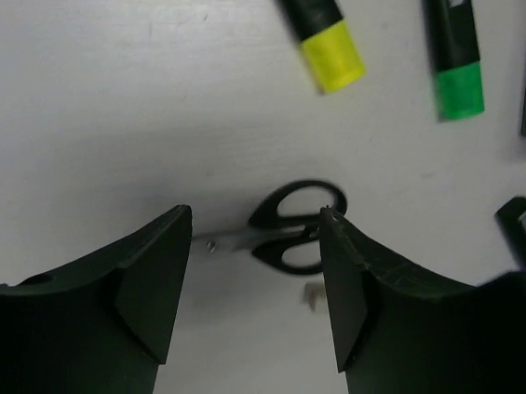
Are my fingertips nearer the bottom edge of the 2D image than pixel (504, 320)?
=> No.
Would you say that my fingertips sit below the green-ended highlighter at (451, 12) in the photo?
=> Yes.
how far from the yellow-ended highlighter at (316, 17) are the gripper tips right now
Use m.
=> 0.109 m.
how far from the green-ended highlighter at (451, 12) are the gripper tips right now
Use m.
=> 0.165 m.
